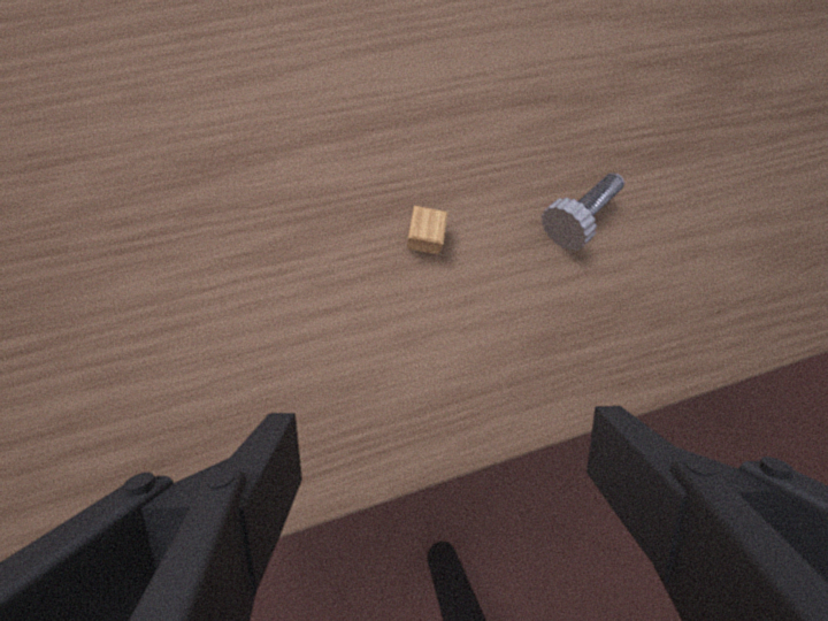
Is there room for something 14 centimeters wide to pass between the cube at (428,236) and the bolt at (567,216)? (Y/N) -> N
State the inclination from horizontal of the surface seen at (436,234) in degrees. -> around 2°
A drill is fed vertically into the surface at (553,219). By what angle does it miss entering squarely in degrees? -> around 90°
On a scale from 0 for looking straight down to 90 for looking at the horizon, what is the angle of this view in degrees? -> around 12°
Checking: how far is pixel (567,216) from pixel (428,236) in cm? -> around 10 centimeters
